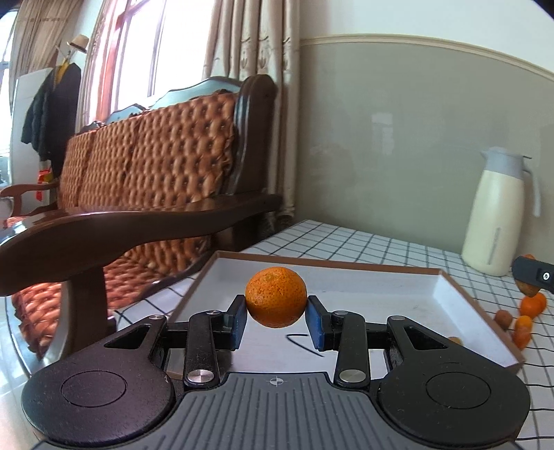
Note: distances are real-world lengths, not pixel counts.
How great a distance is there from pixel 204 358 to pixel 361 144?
2.206 ft

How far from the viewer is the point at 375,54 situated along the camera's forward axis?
0.53 metres

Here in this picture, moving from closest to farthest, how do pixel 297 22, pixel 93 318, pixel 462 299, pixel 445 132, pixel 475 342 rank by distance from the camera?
pixel 475 342 < pixel 462 299 < pixel 93 318 < pixel 445 132 < pixel 297 22

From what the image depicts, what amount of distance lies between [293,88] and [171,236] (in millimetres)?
526

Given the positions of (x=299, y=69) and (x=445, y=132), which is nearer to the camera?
(x=445, y=132)

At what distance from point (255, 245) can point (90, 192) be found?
968mm

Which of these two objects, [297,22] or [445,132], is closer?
[445,132]

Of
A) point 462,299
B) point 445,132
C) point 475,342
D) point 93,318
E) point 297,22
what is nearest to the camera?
point 475,342

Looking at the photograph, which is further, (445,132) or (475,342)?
(445,132)

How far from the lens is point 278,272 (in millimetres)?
144

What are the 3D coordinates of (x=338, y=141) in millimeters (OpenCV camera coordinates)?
(167, -266, 655)

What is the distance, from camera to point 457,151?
1.641ft

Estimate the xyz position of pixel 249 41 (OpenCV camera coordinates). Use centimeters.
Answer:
(-8.4, -59.7, 60.7)

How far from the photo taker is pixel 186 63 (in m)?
0.95

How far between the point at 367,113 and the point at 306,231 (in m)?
0.35

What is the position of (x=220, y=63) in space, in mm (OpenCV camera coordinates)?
(-179, -556, 667)

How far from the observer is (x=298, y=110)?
67.8 centimetres

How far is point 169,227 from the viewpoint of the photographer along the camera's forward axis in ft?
1.26

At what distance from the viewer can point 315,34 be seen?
59.6cm

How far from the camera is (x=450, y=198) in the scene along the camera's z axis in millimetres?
538

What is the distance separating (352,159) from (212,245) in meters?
0.43

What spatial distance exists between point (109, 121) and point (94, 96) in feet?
1.84

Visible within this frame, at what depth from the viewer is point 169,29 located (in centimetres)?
95.9
